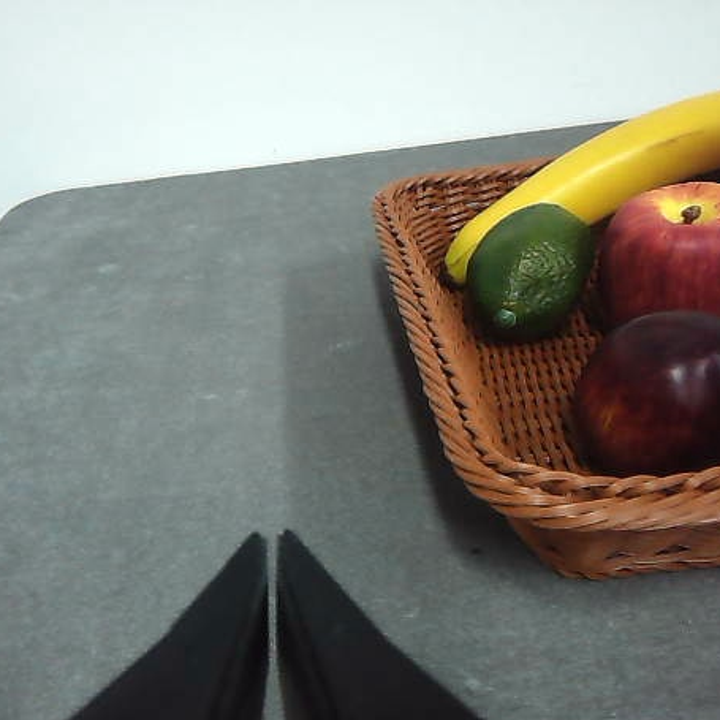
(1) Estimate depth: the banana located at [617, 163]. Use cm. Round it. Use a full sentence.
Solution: The estimated depth of the banana located at [617, 163] from the camera is 38 centimeters.
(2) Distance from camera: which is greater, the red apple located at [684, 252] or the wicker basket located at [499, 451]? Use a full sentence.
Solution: Ranking the red apple located at [684, 252] and the wicker basket located at [499, 451] by depth, the farther comes out as the red apple.
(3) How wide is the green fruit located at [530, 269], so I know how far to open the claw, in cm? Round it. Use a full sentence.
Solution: A gripper closing on the green fruit located at [530, 269] needs an opening of about 5 centimeters.
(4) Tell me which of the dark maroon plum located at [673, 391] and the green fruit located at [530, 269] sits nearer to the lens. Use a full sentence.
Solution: In this photo, of the dark maroon plum located at [673, 391] and the green fruit located at [530, 269], the one closer to the camera is the dark maroon plum.
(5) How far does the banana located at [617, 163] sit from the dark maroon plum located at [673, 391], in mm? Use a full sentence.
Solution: Taking depth into account, the dark maroon plum located at [673, 391] and the banana located at [617, 163] are 185 millimeters apart.
